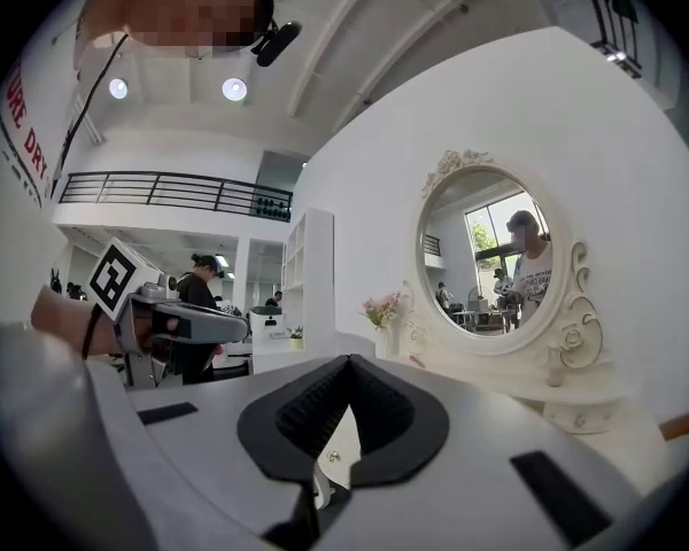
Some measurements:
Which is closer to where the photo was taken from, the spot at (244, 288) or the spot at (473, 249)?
The spot at (473, 249)
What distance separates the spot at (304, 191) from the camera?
About 2.73 m
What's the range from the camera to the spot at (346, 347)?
About 1.21 m
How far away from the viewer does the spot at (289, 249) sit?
About 1.96 m
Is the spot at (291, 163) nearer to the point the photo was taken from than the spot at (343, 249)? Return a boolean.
False
